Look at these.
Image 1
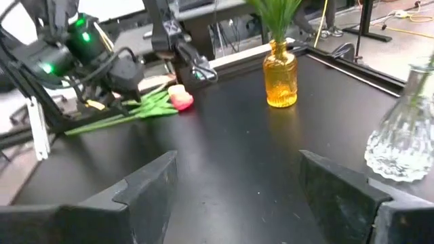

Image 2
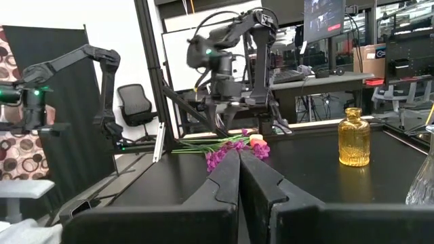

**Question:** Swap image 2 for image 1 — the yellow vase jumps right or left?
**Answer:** Left

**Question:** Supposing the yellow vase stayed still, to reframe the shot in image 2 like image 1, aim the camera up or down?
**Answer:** Down

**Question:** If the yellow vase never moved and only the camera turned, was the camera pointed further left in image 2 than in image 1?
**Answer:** Yes

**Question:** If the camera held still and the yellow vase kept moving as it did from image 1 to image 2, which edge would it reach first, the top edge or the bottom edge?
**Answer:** The bottom edge

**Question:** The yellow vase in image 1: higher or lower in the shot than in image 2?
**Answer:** Higher

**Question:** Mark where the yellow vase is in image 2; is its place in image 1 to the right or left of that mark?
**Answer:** Left

